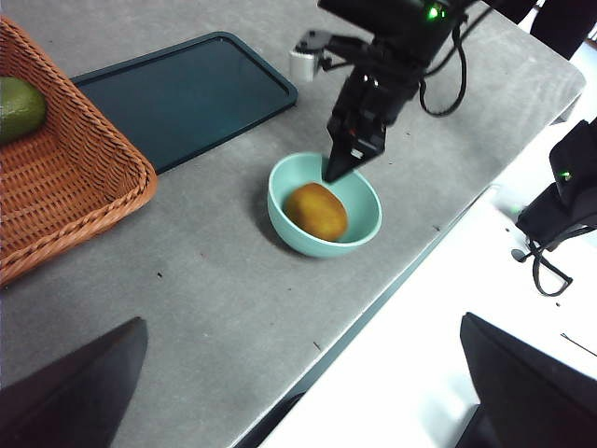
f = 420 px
Would lining up on the basket at (73,176) mean heading right? Yes or no?
Answer: no
Tell me how much farther the gripper must advance to line up with the basket at (73,176).
Answer: Looks like 29.4 centimeters.
does the mint-green bowl at (299,168) fall within 50 centimeters of gripper tips
Yes or no?
Answer: yes
